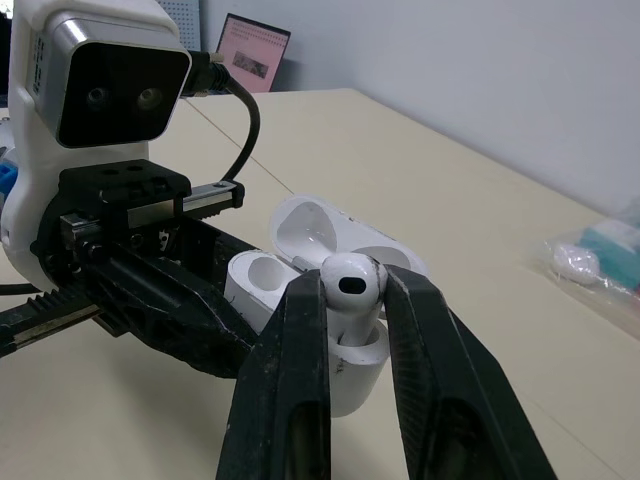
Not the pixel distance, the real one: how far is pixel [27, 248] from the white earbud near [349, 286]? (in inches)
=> 5.0 inches
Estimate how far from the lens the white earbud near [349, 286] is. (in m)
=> 0.094 metres
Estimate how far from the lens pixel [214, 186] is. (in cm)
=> 18.2 centimetres
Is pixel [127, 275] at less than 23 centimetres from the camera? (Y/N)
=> Y
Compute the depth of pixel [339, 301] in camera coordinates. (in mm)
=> 93 millimetres
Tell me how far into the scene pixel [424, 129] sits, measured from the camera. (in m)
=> 0.766 metres
